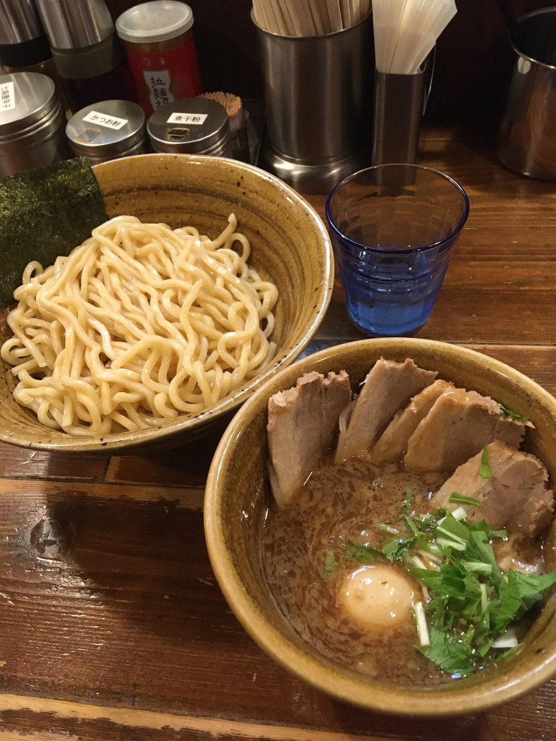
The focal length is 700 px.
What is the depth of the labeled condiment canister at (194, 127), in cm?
53.1
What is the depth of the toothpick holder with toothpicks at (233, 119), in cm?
58.6
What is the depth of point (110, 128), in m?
0.538
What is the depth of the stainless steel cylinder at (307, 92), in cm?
54.8
